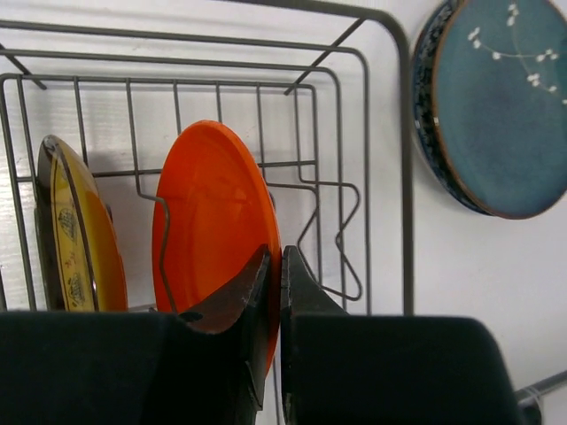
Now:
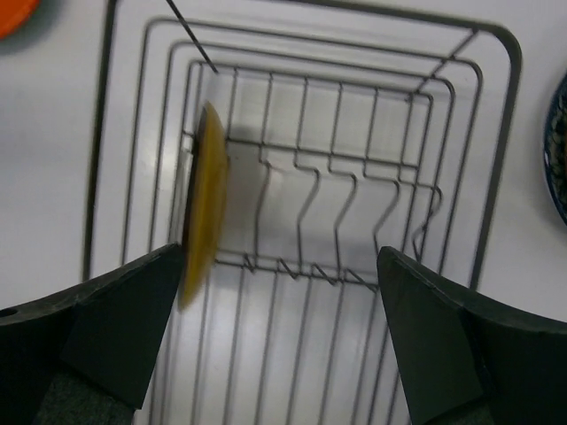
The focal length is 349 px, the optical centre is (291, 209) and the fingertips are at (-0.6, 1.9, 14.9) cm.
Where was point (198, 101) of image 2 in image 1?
[28, 131]
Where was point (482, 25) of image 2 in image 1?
[369, 13]
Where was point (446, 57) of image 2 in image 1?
[330, 48]
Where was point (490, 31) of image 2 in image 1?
[377, 20]
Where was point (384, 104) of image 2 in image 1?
[267, 101]
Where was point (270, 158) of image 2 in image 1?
[152, 188]
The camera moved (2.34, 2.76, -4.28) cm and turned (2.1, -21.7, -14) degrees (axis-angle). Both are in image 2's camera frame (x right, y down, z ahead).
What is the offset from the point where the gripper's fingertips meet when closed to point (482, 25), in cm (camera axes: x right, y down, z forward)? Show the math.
In image 1: (369, 13)
Lens distortion: small
With the camera's turn undone = (369, 13) rotated by (-2.1, 21.7, 14) degrees = (581, 38)
Parallax in x = 581 - 482 = 99 px
Pixels from centre = 581 - 291 = 290 px
Depth = (focal length * move right - pixels from centre * move ahead) / parallax = (349 * 2.34 - 290 * (-4.28)) / 99 = (816.66 - (-1241.2)) / 99 = 2057.86 / 99 = 20.8 cm
Right of the camera ~ 11.6 cm
Down from the camera ~ -11.2 cm
From the fingertips = (right, down, depth) - fingertips = (11.6, -11.2, 20.8) - (-0.6, 1.9, 14.9) = (12.2, -13.1, 5.9) cm
Would the fingertips close on that exact spot? no
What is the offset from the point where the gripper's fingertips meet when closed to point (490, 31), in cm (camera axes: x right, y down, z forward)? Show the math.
In image 1: (377, 20)
Lens distortion: small
With the camera's turn undone = (377, 20) rotated by (-2.1, 21.7, 14) degrees = (591, 46)
Parallax in x = 591 - 490 = 101 px
Pixels from centre = 591 - 291 = 300 px
Depth = (focal length * move right - pixels from centre * move ahead) / parallax = (349 * 2.34 - 300 * (-4.28)) / 101 = (816.66 - (-1284)) / 101 = 2100.66 / 101 = 20.8 cm
Right of the camera ~ 12.0 cm
Down from the camera ~ -10.8 cm
From the fingertips = (right, down, depth) - fingertips = (12.0, -10.8, 20.8) - (-0.6, 1.9, 14.9) = (12.6, -12.7, 5.9) cm
Would the fingertips close on that exact spot? no
